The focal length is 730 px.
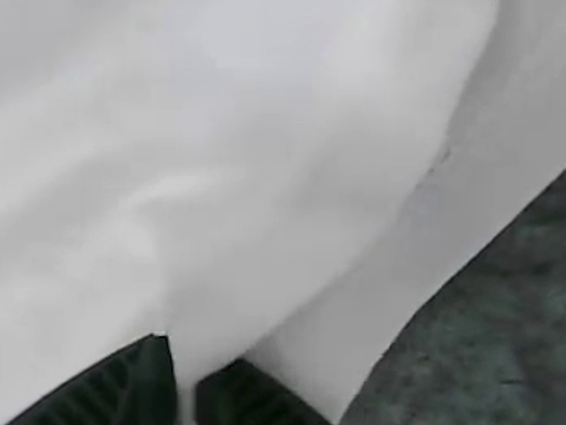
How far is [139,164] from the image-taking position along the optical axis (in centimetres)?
11.8

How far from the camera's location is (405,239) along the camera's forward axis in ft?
0.406

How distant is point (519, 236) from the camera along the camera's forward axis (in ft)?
0.429

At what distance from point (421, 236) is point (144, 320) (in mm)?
51

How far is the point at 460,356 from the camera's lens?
0.469 feet

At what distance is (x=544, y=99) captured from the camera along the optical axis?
0.114m

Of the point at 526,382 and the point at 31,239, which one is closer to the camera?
the point at 31,239

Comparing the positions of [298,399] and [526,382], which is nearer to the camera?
[298,399]

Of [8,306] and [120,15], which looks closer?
[120,15]

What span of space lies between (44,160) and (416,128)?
6.0 centimetres

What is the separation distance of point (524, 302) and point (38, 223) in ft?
0.292

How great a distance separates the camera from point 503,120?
0.377 feet

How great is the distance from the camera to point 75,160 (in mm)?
119

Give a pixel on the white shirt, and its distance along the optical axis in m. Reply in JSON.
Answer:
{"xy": [15, 143], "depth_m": 0.118}

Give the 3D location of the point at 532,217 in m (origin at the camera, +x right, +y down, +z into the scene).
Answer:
(0.042, 0.001, 0.129)

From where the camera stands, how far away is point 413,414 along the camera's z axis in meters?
0.150

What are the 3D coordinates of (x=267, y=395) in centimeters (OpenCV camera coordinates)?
(-0.2, 2.9, 11.3)

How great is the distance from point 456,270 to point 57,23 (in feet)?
0.261
